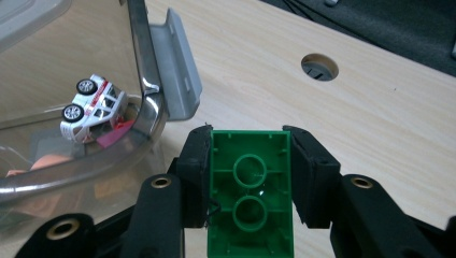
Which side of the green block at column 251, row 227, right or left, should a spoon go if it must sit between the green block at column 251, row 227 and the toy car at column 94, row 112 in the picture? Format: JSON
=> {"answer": "left"}
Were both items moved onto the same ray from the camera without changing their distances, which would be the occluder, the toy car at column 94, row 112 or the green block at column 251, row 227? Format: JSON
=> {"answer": "the green block"}
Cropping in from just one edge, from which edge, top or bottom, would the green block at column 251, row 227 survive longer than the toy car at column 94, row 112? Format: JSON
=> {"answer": "top"}
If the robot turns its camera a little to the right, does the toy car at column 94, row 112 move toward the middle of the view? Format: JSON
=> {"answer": "no"}
